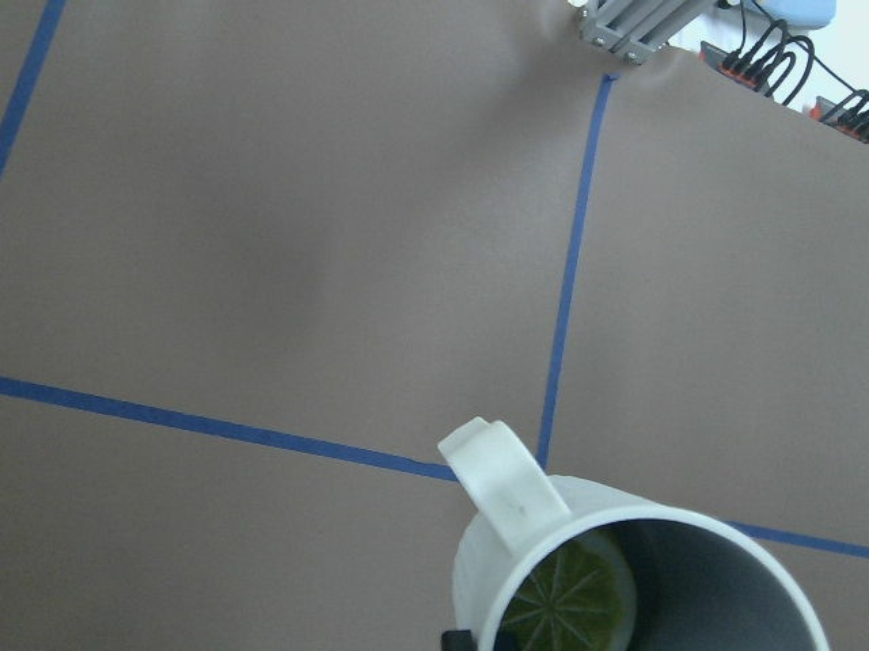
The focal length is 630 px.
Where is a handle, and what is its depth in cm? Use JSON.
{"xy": [496, 468], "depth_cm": 18.6}
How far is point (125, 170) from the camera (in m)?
0.404
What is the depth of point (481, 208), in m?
0.486
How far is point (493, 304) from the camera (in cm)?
48.0
